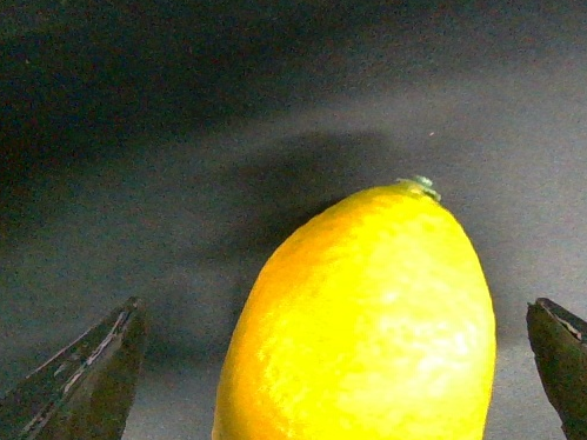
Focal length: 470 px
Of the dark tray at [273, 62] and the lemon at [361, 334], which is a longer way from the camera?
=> The dark tray.
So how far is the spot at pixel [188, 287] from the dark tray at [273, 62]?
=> Estimated: 2.6 in.
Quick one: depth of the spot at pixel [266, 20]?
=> The spot at pixel [266, 20] sits about 4.7 in away.
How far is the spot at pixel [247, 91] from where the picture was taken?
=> 4.8 in, roughly.
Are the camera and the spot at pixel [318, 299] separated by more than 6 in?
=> no
